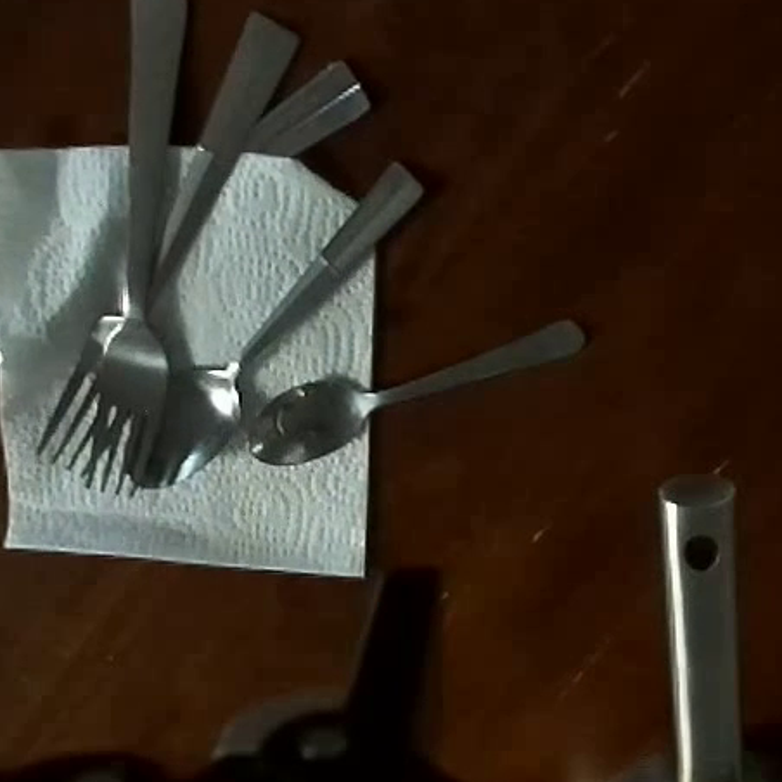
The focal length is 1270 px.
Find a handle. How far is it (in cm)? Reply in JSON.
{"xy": [551, 345], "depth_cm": 48.7}
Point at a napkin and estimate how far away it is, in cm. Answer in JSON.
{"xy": [251, 514], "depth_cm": 51.9}
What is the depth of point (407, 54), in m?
0.45
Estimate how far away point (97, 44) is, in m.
0.45
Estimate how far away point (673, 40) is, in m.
0.44
